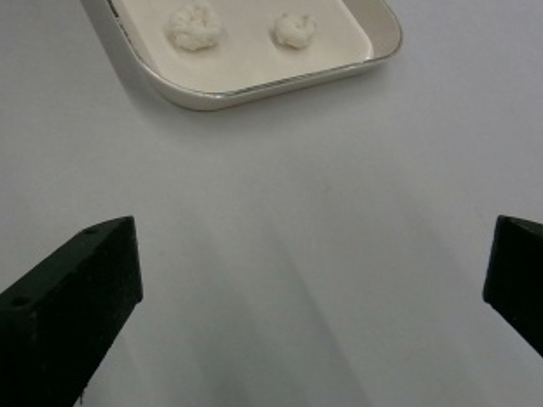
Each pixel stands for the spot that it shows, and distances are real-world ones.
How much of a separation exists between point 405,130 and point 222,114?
102 millimetres

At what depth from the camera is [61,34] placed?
164 millimetres

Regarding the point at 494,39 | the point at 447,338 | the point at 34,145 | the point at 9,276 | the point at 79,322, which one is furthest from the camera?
the point at 494,39

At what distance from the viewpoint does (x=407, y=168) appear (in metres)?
0.195

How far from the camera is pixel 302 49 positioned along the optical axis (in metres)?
0.203

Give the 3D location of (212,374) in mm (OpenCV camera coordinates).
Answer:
(-20, 57, 126)

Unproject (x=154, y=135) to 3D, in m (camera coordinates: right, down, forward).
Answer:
(-0.048, -0.028, 0.157)

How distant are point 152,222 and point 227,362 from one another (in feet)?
0.186

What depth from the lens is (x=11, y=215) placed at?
127mm

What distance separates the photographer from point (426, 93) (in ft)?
0.746

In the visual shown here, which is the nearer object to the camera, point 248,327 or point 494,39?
point 248,327

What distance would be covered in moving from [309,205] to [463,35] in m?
0.198

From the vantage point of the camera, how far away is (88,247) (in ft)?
0.244

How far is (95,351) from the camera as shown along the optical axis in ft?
0.241

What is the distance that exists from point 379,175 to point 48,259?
15.3cm

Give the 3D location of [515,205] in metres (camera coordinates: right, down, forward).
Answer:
(0.138, 0.001, 0.210)

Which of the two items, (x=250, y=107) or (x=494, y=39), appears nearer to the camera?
(x=250, y=107)

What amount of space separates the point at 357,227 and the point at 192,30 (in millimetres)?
115

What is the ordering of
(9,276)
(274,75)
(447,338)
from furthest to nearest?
(274,75), (447,338), (9,276)

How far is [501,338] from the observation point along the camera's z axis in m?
0.169

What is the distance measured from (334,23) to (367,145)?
3.25 inches

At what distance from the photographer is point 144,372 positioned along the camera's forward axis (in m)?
0.120
